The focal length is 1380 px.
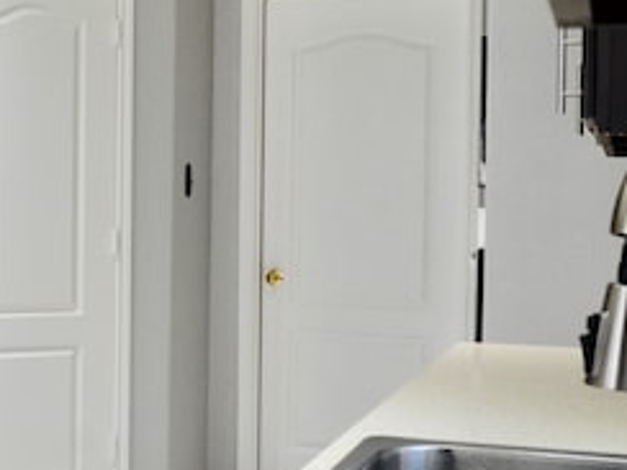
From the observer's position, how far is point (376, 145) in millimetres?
5291

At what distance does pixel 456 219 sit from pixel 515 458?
332 cm

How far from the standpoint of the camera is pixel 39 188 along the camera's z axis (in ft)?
15.5

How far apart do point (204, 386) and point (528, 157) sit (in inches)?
59.3

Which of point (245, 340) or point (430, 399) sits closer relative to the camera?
point (430, 399)

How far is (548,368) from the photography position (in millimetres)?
3038

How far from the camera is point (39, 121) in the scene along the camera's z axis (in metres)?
4.71

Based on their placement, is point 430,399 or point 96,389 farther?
point 96,389

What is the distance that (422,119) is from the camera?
207 inches

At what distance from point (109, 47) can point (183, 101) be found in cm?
39

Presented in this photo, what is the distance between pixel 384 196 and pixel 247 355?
0.81 metres

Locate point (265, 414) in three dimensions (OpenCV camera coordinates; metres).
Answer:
(-0.19, 0.71, 5.42)

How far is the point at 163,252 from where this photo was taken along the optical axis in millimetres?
4992

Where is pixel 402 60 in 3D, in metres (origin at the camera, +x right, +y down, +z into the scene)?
(0.32, -0.65, 5.27)

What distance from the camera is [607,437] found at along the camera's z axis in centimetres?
211

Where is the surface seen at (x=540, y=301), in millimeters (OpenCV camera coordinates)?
(782, 234, 4965)

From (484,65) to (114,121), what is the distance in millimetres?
1392

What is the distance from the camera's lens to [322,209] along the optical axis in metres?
5.35

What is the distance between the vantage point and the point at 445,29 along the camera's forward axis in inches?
206

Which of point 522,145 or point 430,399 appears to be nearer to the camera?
point 430,399

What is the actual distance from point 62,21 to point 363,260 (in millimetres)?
1466
